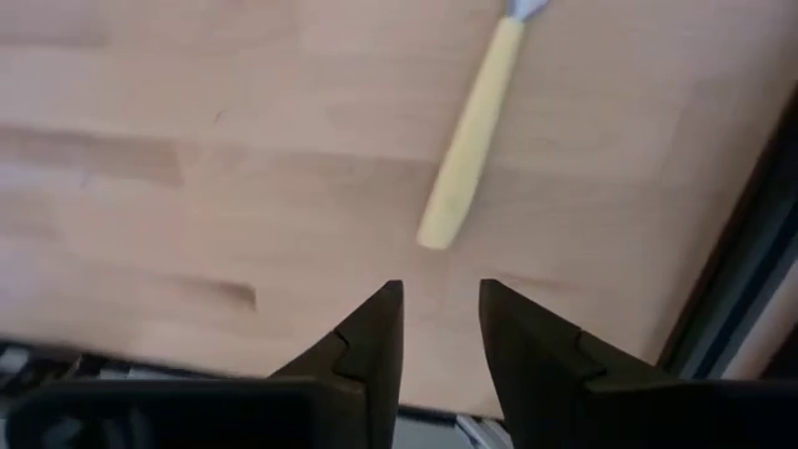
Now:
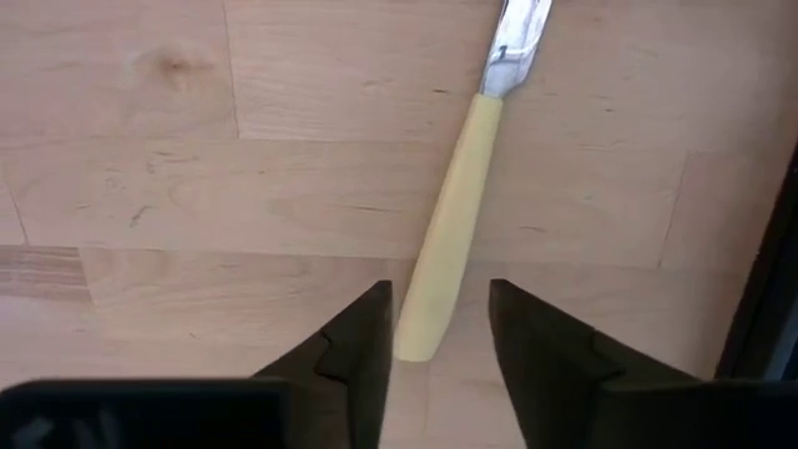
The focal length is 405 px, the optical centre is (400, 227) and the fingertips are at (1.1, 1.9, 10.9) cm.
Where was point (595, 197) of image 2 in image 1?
[602, 117]
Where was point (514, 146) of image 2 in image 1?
[534, 64]
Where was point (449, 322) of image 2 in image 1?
[464, 221]
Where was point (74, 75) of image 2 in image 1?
out of view
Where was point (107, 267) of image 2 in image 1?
[196, 157]
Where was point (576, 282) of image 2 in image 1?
[580, 193]
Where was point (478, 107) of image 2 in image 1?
[502, 31]
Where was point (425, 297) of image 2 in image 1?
[445, 198]
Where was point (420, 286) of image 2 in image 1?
[443, 185]
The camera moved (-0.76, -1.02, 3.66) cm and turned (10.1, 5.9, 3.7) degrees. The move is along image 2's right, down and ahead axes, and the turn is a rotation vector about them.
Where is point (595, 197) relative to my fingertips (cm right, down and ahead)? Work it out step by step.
Match in image 1: (602, 117)
Lens distortion: small
Corrected for the turn = (602, 117) rotated by (-10.1, -5.9, -3.7) degrees = (542, 183)
Disparity in x = 542 - 595 = -53 px
Pixels from centre = 542 - 400 = 142 px
Depth = (focal length × move right - pixels from centre × move ahead) / disparity = (405 × (-0.76) - 142 × 3.66) / (-53) = (-307.8 - 519.72) / (-53) = -827.52 / (-53) = 15.6 cm
Right of the camera = (x - centre x) × depth / focal length = (595 - 400) × 15.6 / 405 = 7.5 cm
Down from the camera = (y - centre y) × depth / focal length = (197 - 227) × 15.6 / 405 = -1.2 cm
From the fingertips = (right, down, depth) - fingertips = (7.5, -1.2, 15.6) - (1.1, 1.9, 10.9) = (6.4, -3.1, 4.7) cm
Would the fingertips close on that exact spot? no
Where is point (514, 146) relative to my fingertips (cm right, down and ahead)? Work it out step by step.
Match in image 1: (534, 64)
Lens distortion: small
Corrected for the turn = (534, 64) rotated by (-10.1, -5.9, -3.7) degrees = (476, 139)
Disparity in x = 476 - 514 = -38 px
Pixels from centre = 476 - 400 = 76 px
Depth = (focal length × move right - pixels from centre × move ahead) / disparity = (405 × (-0.76) - 76 × 3.66) / (-38) = (-307.8 - 278.16) / (-38) = -585.96 / (-38) = 15.4 cm
Right of the camera = (x - centre x) × depth / focal length = (514 - 400) × 15.4 / 405 = 4.3 cm
Down from the camera = (y - centre y) × depth / focal length = (146 - 227) × 15.4 / 405 = -3.1 cm
From the fingertips = (right, down, depth) - fingertips = (4.3, -3.1, 15.4) - (1.1, 1.9, 10.9) = (3.2, -5.0, 4.5) cm
Would the fingertips close on that exact spot? no
